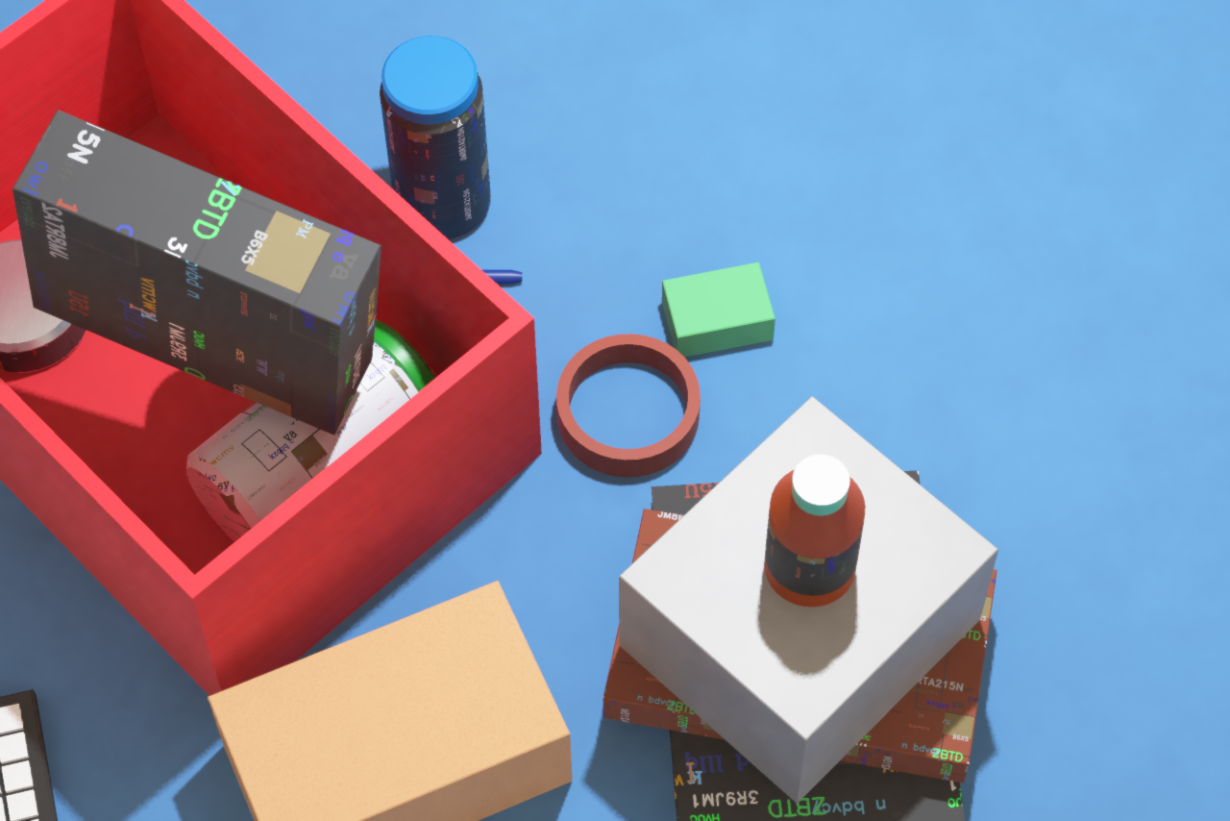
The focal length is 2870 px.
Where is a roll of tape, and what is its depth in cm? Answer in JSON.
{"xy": [623, 354], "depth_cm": 184.9}
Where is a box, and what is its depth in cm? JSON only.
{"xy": [197, 271], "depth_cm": 157.6}
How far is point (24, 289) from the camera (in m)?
1.842
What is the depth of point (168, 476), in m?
1.817
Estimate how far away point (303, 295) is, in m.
1.570
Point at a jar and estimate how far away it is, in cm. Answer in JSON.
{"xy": [436, 133], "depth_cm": 178.9}
